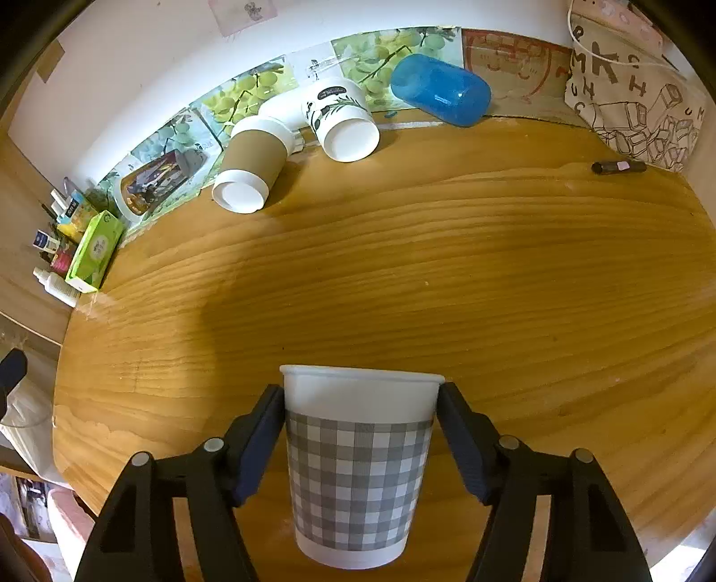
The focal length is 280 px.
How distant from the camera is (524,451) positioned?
67mm

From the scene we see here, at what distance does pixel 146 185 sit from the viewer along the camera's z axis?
275 mm

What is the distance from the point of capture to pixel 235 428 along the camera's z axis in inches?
3.24

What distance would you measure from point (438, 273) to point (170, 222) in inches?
13.32

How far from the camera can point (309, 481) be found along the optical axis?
9.0cm

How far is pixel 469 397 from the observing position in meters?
0.138

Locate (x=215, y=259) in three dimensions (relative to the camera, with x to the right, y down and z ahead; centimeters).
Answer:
(-13.6, -5.2, 22.8)

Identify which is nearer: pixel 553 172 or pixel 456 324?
pixel 456 324

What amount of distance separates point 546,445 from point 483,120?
310 mm

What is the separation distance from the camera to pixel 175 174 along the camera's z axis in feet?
0.968

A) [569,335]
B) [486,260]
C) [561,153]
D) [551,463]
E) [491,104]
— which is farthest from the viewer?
[491,104]

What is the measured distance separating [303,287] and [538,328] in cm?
15.7

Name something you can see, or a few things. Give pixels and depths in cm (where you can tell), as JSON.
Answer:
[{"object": "wooden table", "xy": [447, 278], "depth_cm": 16.8}, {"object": "dark pen", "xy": [617, 166]}, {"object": "green tissue box", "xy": [96, 250]}, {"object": "printed bag", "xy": [635, 90]}, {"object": "panda-print cup", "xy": [342, 119], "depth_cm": 18.8}, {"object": "blue case", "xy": [441, 90], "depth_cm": 20.3}]

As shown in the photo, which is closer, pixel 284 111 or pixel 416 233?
pixel 416 233

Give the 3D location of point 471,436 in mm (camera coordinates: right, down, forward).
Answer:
(35, 39, 78)

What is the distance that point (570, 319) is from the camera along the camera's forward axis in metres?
0.138

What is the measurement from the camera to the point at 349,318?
0.566ft

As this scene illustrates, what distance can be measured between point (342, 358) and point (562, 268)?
0.524ft
